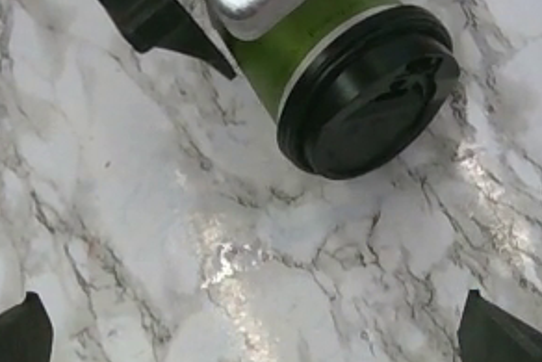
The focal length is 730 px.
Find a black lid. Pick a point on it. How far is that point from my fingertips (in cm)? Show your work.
Where the fingertips would meet: pixel (251, 323), depth ≈ 14.9 cm
Black lid: pixel (377, 84), depth ≈ 27.8 cm
Ahead = object depth − fingertip depth = 27.8 − 14.9 = 12.9 cm
Right of the fingertips ≈ 4.3 cm
Down from the fingertips ≈ -7.4 cm
Distance = √(ahead² + right² + down²) = √(12.9² + 4.3² + (-7.4)²) = 15.5 cm
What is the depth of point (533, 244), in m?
0.34
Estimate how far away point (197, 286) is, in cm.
38.9
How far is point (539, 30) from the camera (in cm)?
35.8
